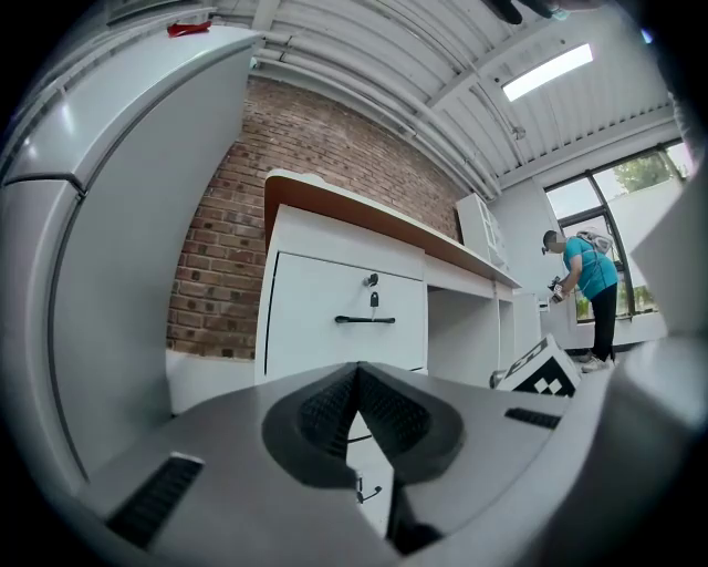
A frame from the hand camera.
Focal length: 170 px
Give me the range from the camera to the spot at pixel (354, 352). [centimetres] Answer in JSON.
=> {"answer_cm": 25.1}
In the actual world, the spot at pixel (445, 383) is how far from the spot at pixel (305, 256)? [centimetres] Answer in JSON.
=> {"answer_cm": 22.6}
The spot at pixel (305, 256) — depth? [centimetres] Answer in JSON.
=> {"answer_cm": 24.1}
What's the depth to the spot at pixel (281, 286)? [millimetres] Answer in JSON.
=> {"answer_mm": 219}
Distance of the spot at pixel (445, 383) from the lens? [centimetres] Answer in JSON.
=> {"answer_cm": 7.3}
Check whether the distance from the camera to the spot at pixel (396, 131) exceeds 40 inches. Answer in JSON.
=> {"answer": true}
